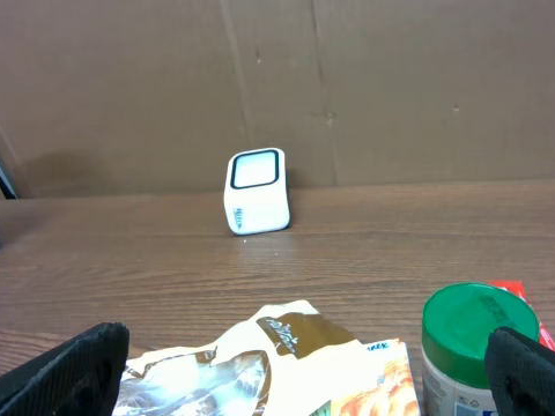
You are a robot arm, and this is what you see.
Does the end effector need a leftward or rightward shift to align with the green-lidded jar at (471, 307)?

right

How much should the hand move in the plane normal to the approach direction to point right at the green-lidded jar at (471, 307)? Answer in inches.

right: 3.9, down: 3.1

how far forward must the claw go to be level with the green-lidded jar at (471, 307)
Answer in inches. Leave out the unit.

4.3

